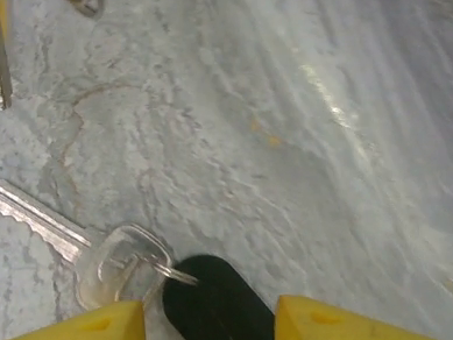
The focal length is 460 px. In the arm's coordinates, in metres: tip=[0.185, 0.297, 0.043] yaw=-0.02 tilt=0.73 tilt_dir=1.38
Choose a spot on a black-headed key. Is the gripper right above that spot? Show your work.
Black-headed key: pixel (221, 318)
Spot straight below the gripper: (196, 311)
Offset right in the picture ≈ 0.007 m
Offset up in the picture ≈ -0.002 m
Picture right, in the arm's axes = (cos(yaw), sin(yaw)) = (cos(-0.02), sin(-0.02)) = (1.000, -0.020)
Picture up, in the arm's axes = (-sin(yaw), cos(yaw)) = (0.020, 1.000)
Move = offset right * picture right + offset up * picture up = 0.007 * (1.000, -0.020) + (-0.002) * (0.020, 1.000) = (0.007, -0.002) m
New position = tip + move = (0.185, 0.297) + (0.007, -0.002) = (0.192, 0.295) m
Length of the move = sqrt(0.007^2 + (-0.002)^2) = 0.007 m
Lined up (within 0.02 m)? 0.007 < 0.02, so yes
